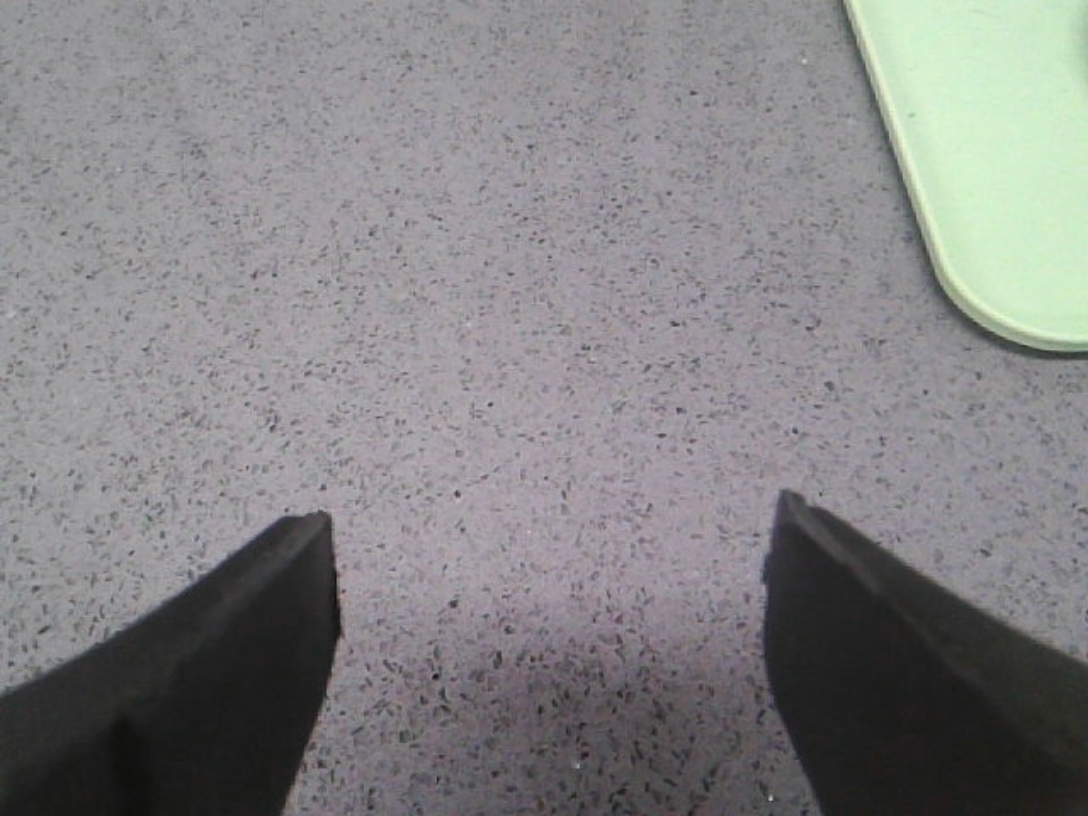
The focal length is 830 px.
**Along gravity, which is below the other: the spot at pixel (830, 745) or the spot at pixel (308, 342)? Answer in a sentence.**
Of the spot at pixel (830, 745) and the spot at pixel (308, 342), the spot at pixel (308, 342) is lower.

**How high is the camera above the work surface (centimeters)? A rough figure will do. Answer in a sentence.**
The camera is 23 centimeters above the work surface.

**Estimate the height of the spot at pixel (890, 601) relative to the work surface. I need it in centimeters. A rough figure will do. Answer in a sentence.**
The spot at pixel (890, 601) is 14 centimeters above the work surface.

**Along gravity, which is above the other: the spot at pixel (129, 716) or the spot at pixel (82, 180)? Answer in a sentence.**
The one that's higher is the spot at pixel (129, 716).

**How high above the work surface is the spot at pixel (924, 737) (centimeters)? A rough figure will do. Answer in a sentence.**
The spot at pixel (924, 737) is 14 centimeters above the work surface.

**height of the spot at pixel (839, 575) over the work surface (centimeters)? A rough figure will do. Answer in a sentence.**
Measured up from the work surface, the spot at pixel (839, 575) is at 14 centimeters.

